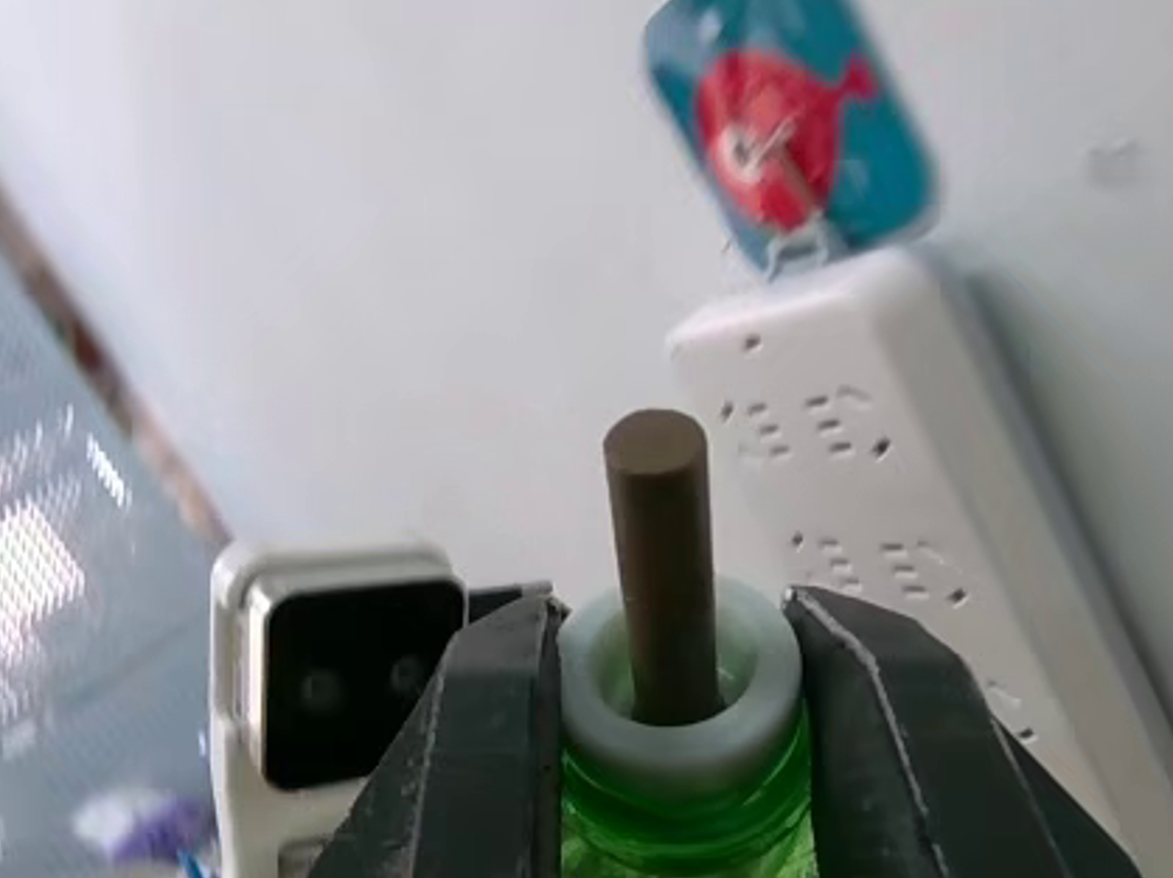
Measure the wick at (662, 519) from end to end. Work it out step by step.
Real size: about 2.6 cm
Edges: (650, 409), (685, 721)
Size in the image = sqrt((685 - 650)^2 + (721 - 409)^2) = 314 px
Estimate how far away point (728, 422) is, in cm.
28.3
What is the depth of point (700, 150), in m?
0.285
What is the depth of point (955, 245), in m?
0.242
